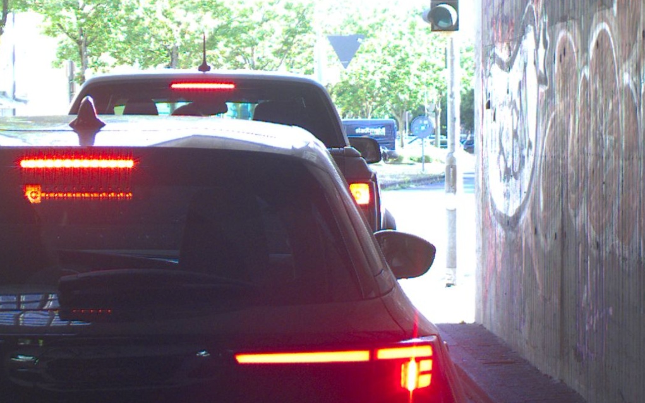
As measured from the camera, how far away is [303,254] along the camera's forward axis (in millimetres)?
4696

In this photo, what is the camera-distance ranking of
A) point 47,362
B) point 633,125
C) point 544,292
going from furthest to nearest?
point 544,292, point 633,125, point 47,362

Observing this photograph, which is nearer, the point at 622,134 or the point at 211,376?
the point at 211,376

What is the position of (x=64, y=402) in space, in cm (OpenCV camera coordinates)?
(-51, 39, 427)

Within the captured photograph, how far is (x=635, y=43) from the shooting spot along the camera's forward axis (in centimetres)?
1032

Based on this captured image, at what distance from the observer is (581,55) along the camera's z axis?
11.8m

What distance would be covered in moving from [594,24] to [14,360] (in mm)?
7408

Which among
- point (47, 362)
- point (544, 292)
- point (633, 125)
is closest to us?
point (47, 362)

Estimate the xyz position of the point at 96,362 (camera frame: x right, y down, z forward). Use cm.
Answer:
(-45, 32, 435)

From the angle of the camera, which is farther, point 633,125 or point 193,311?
point 633,125

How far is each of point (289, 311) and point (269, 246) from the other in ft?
0.73

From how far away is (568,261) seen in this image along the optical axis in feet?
40.5

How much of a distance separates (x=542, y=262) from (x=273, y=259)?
29.4 feet

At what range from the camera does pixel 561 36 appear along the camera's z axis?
41.6 feet

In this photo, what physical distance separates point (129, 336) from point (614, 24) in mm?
6881

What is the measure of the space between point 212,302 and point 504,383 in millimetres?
8164

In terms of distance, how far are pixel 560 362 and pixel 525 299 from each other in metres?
1.54

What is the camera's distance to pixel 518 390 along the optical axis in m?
12.1

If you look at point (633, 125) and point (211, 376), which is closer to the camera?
point (211, 376)

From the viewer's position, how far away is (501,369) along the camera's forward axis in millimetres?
13040

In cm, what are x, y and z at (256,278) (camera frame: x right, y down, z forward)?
(-14, 16, 454)

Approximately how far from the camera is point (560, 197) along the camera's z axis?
1273 cm

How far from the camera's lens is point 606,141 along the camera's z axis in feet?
36.5
